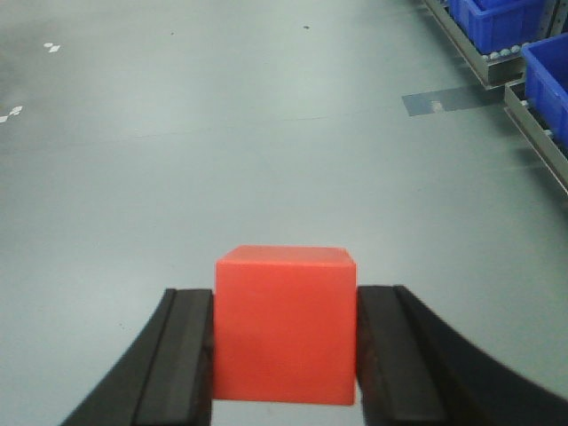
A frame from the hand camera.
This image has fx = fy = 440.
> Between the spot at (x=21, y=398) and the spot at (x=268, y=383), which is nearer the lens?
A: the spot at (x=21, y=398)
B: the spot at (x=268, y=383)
B
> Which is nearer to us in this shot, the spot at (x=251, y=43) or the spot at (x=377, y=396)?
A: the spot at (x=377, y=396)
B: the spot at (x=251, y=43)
A
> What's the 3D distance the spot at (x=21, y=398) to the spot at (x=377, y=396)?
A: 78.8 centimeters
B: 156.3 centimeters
B
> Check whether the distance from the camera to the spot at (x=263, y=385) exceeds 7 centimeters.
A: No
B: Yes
B
